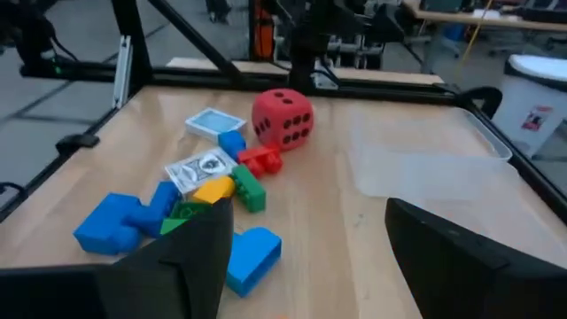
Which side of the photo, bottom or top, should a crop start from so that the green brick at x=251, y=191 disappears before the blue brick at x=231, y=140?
bottom

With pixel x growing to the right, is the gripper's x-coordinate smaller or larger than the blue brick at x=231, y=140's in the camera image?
larger

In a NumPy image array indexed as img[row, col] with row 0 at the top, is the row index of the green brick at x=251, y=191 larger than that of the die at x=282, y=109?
yes

